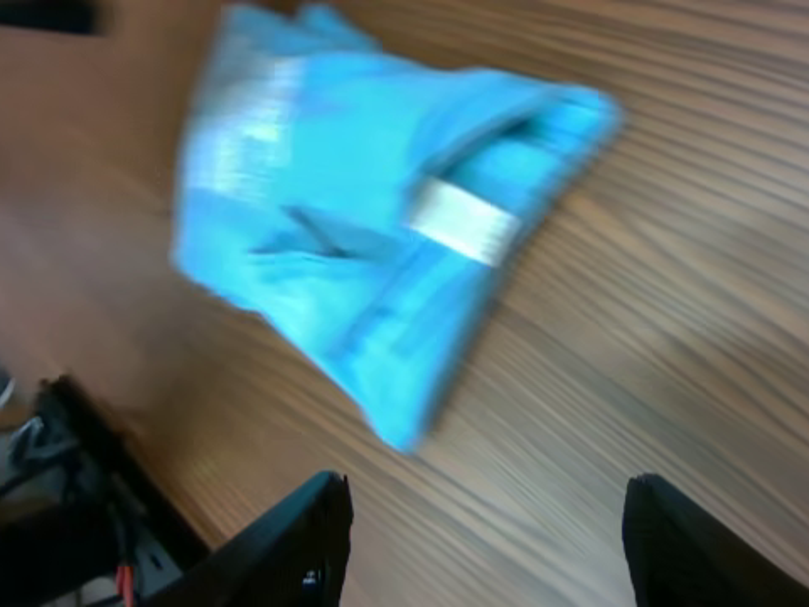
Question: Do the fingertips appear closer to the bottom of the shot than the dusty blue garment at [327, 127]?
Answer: Yes.

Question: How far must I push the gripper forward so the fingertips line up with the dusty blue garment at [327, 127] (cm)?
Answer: Something like 22.4 centimeters.

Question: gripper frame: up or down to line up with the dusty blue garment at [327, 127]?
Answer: It's up in the gripper's frame.

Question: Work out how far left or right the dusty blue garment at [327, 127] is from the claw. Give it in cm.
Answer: Estimate: 8.4 centimeters to the left.

